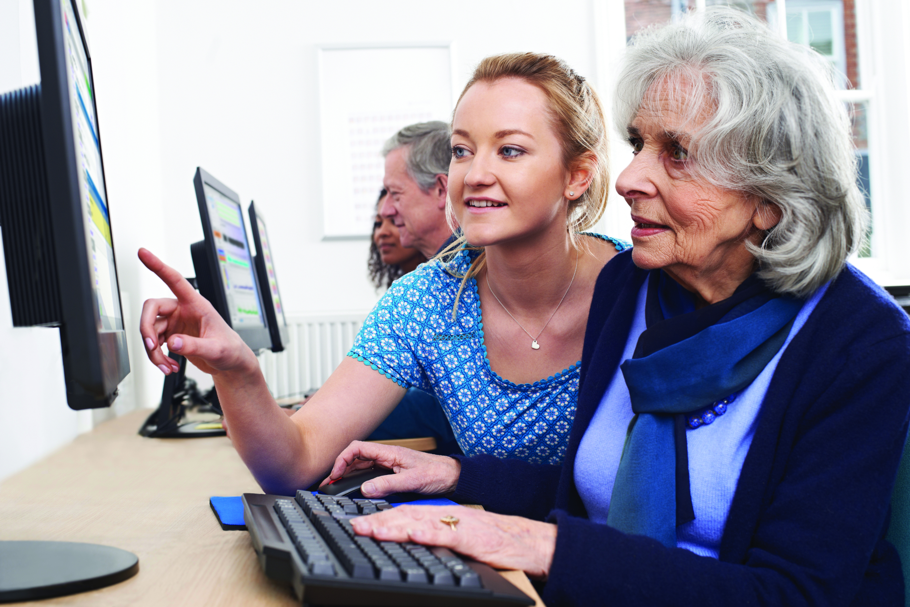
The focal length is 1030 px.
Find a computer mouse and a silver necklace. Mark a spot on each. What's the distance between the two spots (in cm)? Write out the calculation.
Computer mouse: pixel (353, 481), depth ≈ 115.5 cm
Silver necklace: pixel (551, 316), depth ≈ 149.8 cm
Offset in the image plane ≈ 31.3 cm
Depth offset = 149.8 - 115.5 = 34.3 cm
Distance = √(offset in the image plane² + depth offset²) = √(31.3² + 34.3²) = 46.4 cm
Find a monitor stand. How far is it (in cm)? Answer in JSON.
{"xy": [177, 409], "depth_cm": 183.7}
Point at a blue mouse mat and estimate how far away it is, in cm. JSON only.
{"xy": [236, 508], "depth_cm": 113.5}
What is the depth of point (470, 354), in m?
1.45
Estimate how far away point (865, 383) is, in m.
1.00
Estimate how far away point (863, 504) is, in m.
0.97
